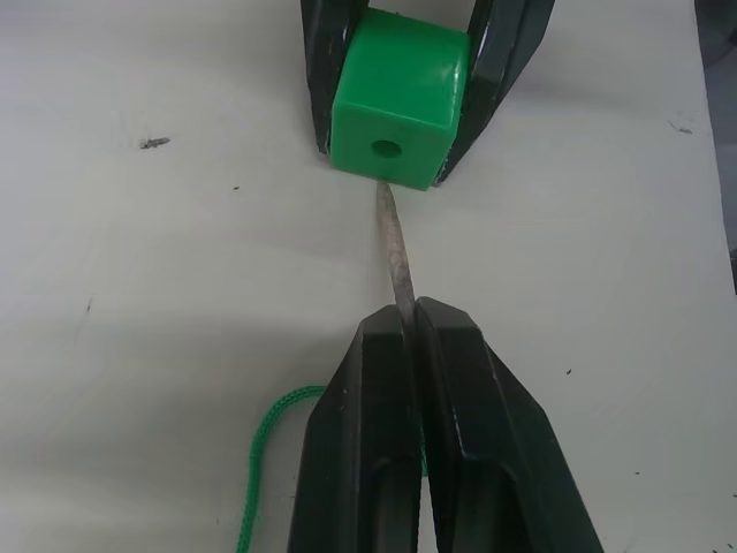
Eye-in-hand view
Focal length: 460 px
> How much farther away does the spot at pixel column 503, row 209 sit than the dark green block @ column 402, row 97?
2.6 cm
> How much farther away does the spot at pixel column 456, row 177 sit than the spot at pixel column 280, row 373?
2.1 cm
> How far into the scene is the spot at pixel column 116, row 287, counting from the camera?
10.8 cm
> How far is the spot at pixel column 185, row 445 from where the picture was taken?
9.8 cm
